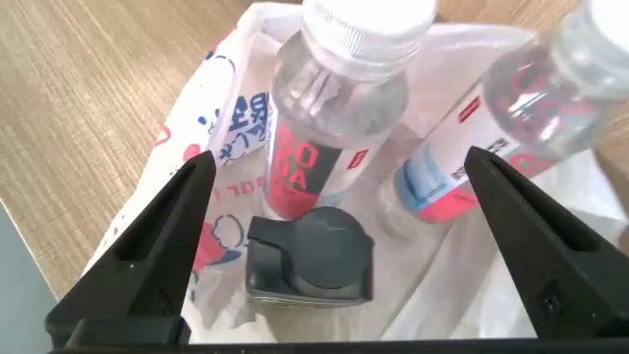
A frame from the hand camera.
How much distance separates the camera from the spot at (x=238, y=308), in cm?
22.6
Next, the distance between the spot at (x=238, y=308) and the spot at (x=204, y=85). In cm, please.
15.2
I'd like the distance from the camera to the spot at (x=77, y=272). In cm, please.
20.7
Which is nearer to us in this shot, the spot at (x=204, y=85) or the spot at (x=211, y=240)?
spot at (x=204, y=85)
Depth estimate for the spot at (x=245, y=129), please. In cm, please.
25.7
